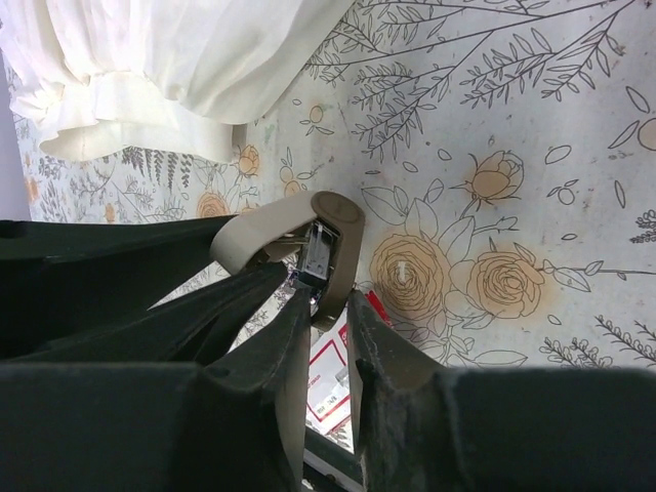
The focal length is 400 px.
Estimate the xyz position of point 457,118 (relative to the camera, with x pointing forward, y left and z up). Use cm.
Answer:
(14.9, -4.7, 4.9)

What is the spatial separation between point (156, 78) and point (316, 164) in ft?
0.291

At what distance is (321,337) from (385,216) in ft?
0.224

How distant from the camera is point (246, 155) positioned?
23.2cm

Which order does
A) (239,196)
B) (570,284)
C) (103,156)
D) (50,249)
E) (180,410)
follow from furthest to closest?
(103,156)
(239,196)
(570,284)
(50,249)
(180,410)

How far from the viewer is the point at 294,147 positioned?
0.205m

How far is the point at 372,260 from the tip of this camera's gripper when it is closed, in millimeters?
44

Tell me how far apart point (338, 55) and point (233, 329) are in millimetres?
126

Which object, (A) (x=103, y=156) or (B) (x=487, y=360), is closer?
(B) (x=487, y=360)

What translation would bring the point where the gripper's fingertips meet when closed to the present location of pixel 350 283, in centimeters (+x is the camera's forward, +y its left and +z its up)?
(0.6, -0.8, 0.6)

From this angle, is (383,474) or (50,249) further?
(50,249)

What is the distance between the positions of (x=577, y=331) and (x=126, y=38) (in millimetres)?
267

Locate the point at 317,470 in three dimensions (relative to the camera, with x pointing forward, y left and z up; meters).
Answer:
(0.254, 0.009, -0.141)

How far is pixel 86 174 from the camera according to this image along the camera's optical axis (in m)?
0.400

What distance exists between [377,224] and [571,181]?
0.078m

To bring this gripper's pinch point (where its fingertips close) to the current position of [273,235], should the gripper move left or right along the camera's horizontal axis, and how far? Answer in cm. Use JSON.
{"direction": "left", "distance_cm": 2.0}

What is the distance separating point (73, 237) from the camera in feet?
0.371

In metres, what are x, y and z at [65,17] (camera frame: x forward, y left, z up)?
(0.255, 0.172, 0.150)

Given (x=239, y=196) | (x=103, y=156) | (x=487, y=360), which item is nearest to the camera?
(x=487, y=360)

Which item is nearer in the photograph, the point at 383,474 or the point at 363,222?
the point at 383,474

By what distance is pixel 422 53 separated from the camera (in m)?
0.153

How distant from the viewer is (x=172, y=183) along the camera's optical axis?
292mm

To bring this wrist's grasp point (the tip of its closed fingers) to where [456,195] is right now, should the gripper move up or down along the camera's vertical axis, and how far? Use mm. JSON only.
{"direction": "up", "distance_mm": 40}

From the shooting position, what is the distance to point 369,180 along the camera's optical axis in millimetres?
179

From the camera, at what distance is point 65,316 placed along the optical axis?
12.2 cm

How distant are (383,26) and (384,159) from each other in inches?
2.09

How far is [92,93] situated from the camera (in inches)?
10.98
